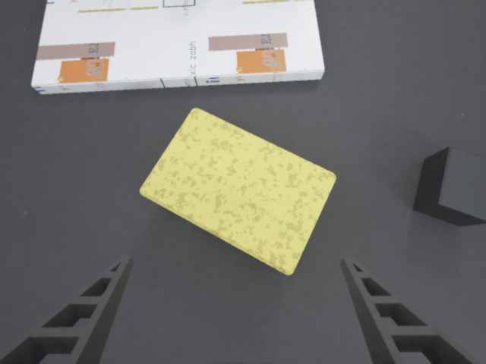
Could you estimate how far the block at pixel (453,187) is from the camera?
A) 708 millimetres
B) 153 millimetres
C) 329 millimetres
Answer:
B
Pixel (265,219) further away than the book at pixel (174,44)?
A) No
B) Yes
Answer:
A
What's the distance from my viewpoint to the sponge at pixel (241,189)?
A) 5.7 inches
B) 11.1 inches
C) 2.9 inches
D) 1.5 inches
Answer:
A
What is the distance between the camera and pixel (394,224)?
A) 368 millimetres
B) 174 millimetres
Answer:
B
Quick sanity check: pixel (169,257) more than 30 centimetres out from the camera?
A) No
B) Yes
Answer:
A
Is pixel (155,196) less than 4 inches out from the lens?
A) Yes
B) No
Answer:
B
